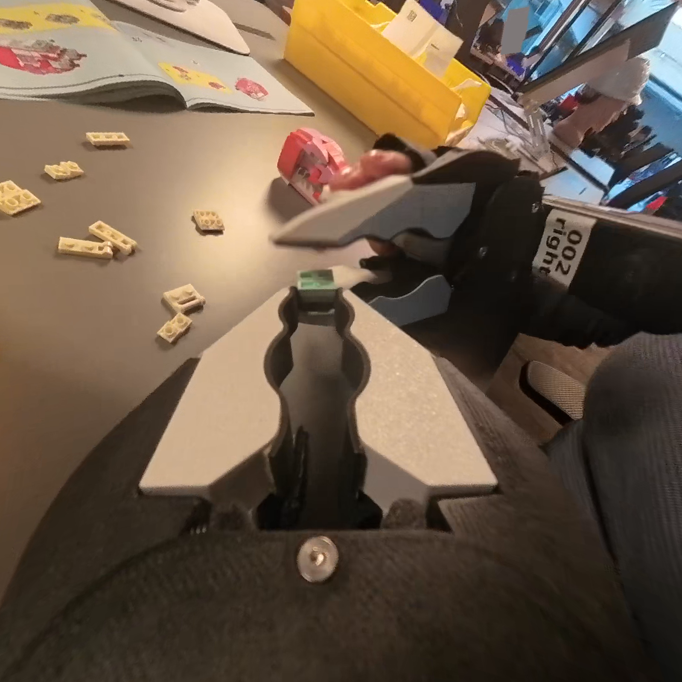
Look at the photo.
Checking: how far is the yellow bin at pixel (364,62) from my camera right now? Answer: 0.453m
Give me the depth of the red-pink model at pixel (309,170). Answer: 0.282m
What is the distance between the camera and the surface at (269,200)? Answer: 0.272m
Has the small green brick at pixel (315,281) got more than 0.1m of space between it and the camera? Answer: yep
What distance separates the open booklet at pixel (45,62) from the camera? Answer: 0.221m
